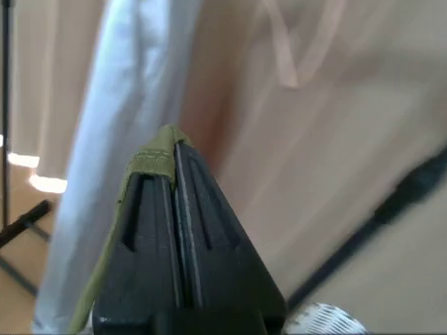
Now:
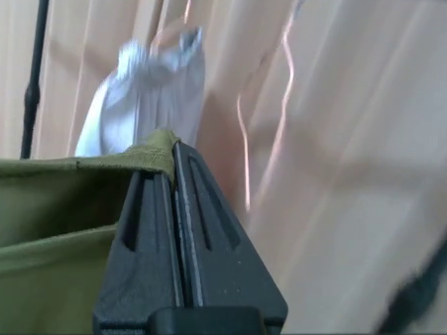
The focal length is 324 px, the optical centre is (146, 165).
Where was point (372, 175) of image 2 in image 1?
[383, 68]
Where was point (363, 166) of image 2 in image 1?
[376, 57]
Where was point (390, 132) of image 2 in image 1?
[415, 18]
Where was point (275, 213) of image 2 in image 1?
[275, 108]
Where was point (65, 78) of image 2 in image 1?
out of view
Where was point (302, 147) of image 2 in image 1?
[316, 36]
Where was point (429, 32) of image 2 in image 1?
out of view
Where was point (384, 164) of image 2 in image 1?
[399, 55]
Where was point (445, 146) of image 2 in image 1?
out of view
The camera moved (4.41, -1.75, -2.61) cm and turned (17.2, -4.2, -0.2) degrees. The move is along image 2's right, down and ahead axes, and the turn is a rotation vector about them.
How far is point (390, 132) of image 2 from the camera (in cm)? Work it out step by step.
Same point in image 1: (415, 18)
Lens distortion: small
Corrected for the turn = (415, 18) rotated by (-17.2, 4.2, 0.2) degrees = (432, 120)
Disparity in x = 432 - 390 = 42 px
Pixels from centre = 432 - 146 = 286 px
Depth = (focal length × move right - pixels from centre × move ahead) / disparity = (324 × 4.41 - 286 × (-2.61)) / 42 = (1428.84 - (-746.46)) / 42 = 2175.3 / 42 = 51.8 cm
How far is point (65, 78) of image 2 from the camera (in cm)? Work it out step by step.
Same point in image 1: out of view, so can't triangulate
Depth by eye ≈ 79.8 cm
